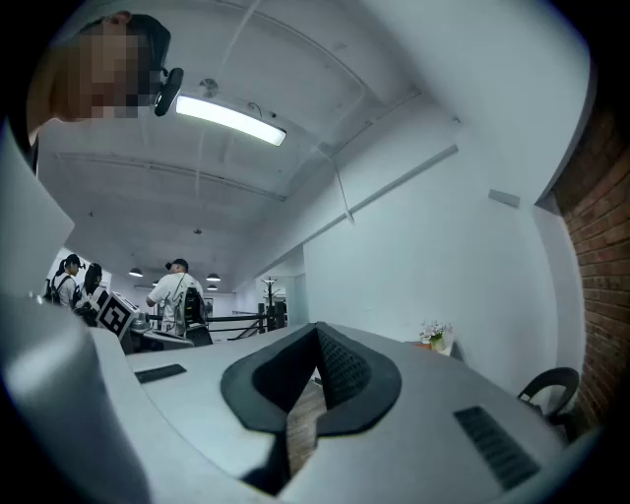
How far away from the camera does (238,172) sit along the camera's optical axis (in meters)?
2.385

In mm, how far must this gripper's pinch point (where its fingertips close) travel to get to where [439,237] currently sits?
1297

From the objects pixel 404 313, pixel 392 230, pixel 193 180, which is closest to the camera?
pixel 404 313

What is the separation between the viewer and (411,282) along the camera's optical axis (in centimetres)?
109.7

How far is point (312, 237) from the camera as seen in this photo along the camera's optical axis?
2.270m

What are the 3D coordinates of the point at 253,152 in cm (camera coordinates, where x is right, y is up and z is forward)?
(-104.1, 161.7, 207.8)

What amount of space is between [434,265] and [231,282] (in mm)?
6757

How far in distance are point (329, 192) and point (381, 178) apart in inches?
31.48

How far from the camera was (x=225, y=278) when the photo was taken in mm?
5861

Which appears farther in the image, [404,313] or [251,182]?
[251,182]

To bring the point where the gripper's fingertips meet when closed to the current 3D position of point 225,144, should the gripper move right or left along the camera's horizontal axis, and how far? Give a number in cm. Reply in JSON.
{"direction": "left", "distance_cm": 141.2}

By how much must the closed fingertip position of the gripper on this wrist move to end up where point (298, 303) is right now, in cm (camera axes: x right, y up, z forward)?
(-65.1, -190.3, 512.7)

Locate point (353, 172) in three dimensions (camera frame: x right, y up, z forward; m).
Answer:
(0.458, 0.958, 1.686)

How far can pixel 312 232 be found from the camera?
2.183m

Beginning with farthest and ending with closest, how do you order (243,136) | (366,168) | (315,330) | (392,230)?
(243,136), (366,168), (392,230), (315,330)

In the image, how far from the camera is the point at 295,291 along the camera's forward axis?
17.762ft

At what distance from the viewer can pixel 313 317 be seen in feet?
6.658

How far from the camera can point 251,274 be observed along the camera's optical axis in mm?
4489

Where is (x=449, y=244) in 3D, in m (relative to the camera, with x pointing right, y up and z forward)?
(0.996, 0.043, 0.899)

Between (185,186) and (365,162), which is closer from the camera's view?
(365,162)

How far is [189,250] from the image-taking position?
15.444ft

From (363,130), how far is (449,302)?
213.3 centimetres

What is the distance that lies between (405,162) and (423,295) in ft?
3.941

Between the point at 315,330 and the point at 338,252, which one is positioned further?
the point at 338,252

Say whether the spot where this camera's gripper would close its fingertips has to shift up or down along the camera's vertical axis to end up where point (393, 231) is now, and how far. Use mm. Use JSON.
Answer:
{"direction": "up", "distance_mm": 226}

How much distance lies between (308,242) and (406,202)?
1521 mm

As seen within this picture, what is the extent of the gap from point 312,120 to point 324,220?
4.426 feet
